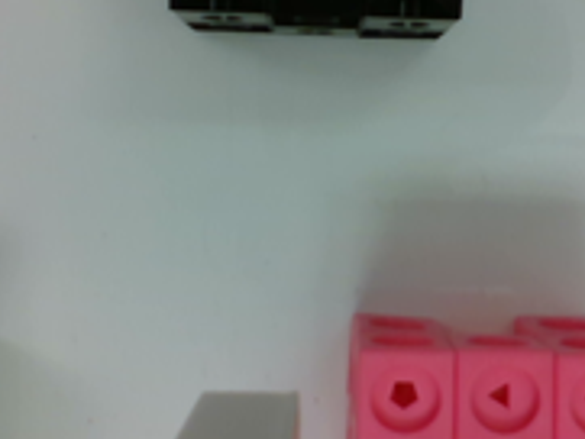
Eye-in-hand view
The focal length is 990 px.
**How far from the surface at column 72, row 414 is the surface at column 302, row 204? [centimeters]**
7.2 centimeters

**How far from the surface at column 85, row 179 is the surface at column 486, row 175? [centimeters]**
9.3 centimeters

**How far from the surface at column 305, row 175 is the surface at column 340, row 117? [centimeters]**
1.6 centimeters

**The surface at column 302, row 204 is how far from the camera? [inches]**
9.1 inches

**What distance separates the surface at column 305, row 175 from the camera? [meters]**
0.232 meters

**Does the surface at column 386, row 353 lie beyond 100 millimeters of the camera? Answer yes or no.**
yes

